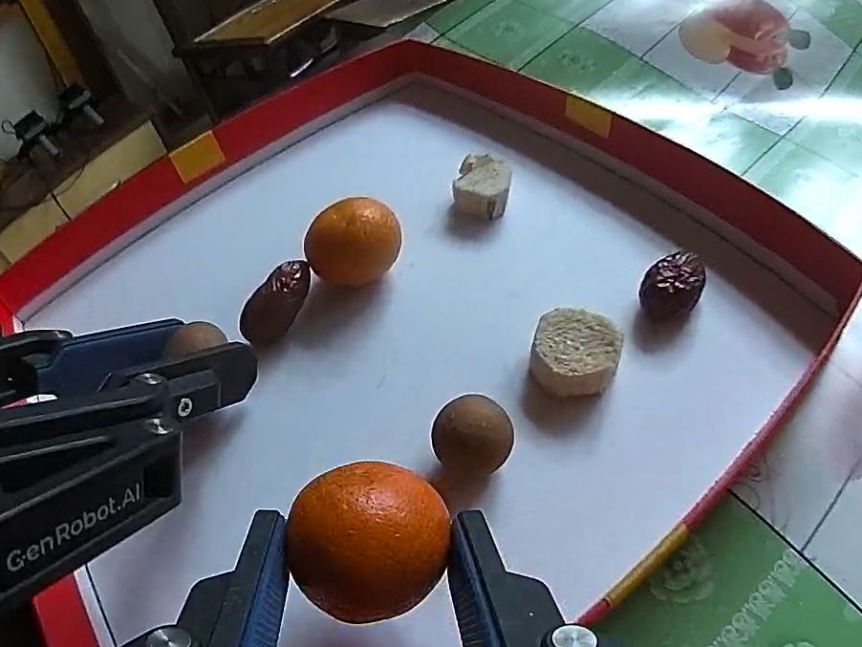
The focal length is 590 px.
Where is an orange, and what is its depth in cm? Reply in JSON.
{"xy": [370, 541], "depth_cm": 10.7}
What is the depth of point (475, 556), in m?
0.102
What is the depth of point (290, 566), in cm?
11.5
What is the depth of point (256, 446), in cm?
18.5
